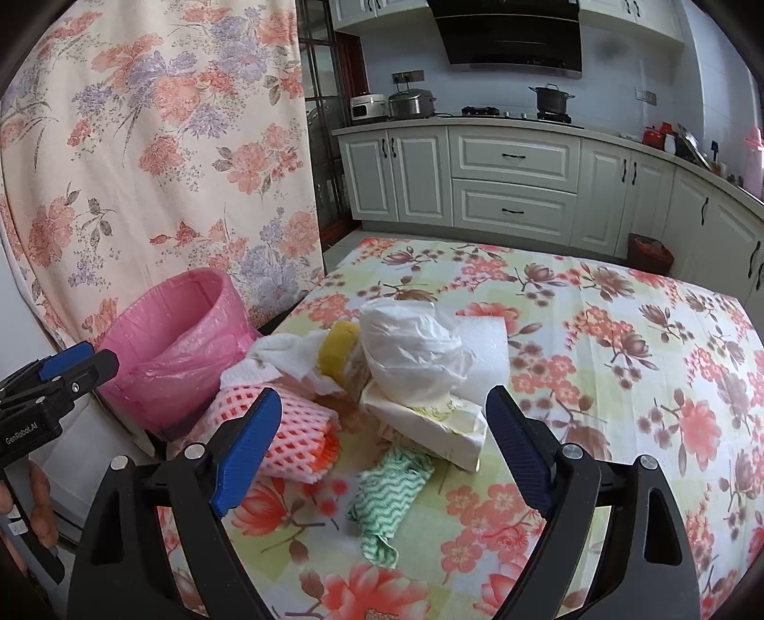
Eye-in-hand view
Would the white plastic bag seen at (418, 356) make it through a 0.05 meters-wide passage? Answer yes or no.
No
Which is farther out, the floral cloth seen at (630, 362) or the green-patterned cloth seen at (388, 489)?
I'd go with the floral cloth.
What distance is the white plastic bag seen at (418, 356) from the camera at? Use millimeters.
The depth is 175 millimeters.
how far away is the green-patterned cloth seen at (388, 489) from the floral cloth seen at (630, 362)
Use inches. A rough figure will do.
roughly 11 inches
